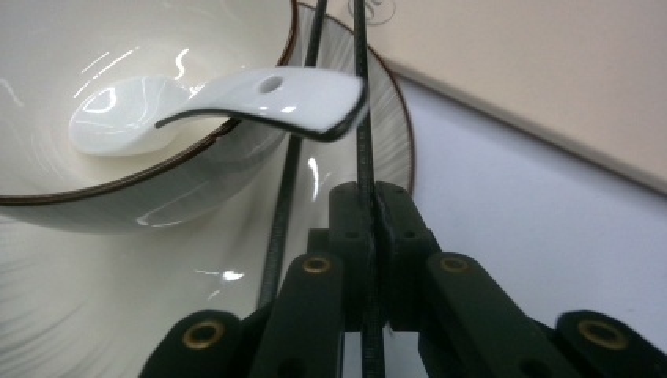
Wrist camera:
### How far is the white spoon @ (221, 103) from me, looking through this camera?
7.9 cm.

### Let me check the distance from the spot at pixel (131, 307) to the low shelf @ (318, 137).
Low shelf not visible.

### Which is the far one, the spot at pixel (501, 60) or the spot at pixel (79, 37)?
The spot at pixel (501, 60).

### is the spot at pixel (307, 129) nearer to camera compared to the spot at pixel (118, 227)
Yep.

